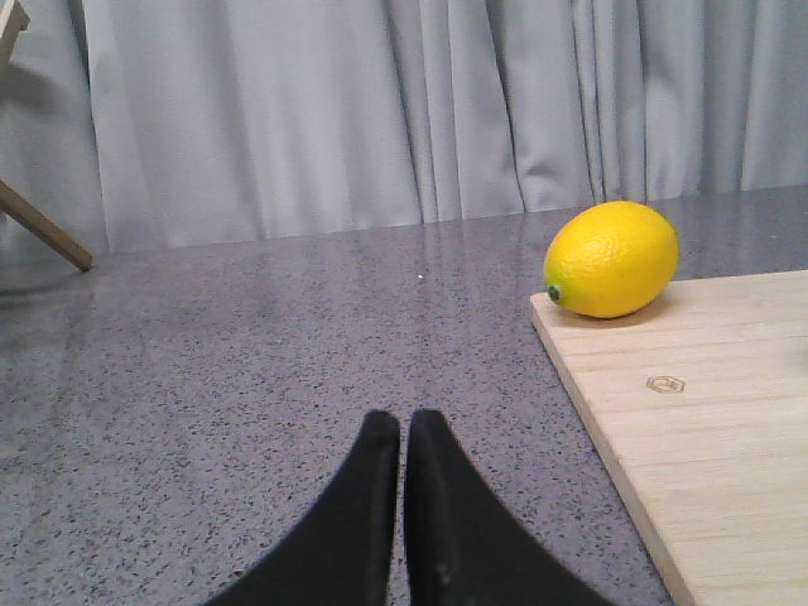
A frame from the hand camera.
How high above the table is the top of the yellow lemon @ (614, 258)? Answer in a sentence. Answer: It reaches 8.3 cm.
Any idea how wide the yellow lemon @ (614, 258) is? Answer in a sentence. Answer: It measures about 7.6 cm.
